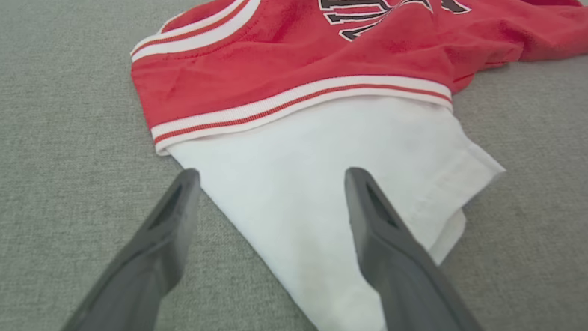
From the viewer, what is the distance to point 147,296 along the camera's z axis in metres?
0.072

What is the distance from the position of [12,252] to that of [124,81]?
11.3 centimetres

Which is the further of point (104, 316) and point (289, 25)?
point (289, 25)

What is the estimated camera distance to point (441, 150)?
6.93 inches

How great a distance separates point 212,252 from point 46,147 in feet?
0.337

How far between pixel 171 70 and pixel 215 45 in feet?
0.107

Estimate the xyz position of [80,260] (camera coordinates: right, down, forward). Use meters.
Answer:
(-0.083, 0.037, 0.140)

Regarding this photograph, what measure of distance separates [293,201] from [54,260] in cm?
9.9

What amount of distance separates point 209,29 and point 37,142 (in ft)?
0.385

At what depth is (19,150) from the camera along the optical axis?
0.170 m

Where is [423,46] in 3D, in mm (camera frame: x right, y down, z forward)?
(79, -73, 227)

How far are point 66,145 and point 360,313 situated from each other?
15.5 centimetres

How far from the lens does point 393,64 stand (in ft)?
0.692

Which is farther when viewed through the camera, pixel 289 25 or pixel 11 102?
pixel 289 25

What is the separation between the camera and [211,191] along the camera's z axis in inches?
6.47

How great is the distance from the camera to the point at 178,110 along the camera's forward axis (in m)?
0.187

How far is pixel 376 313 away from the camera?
139 mm

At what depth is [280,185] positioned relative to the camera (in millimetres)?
167

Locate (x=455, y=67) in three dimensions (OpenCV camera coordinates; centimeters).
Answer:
(9.9, -6.1, 23.1)

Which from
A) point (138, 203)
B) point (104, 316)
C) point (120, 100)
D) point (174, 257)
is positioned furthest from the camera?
point (120, 100)

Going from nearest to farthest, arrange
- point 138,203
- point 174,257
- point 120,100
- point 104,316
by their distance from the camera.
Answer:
point 104,316 < point 174,257 < point 138,203 < point 120,100

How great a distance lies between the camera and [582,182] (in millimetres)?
203

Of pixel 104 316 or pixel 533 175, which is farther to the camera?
pixel 533 175
